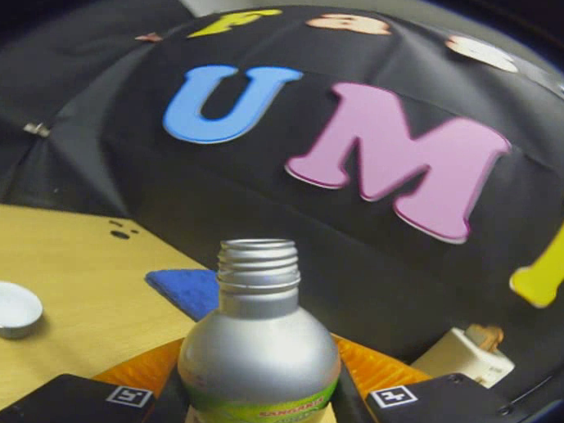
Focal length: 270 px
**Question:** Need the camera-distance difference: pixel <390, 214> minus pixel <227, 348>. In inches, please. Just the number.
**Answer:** 14.9

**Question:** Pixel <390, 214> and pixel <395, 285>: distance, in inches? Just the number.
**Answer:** 6.1

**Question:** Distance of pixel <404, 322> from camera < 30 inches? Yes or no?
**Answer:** Yes.

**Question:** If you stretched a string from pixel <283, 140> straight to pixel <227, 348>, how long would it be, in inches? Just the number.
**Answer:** 19.1

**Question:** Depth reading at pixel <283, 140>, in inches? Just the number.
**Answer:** 19.9

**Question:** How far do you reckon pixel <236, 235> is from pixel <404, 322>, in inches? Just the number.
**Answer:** 16.5

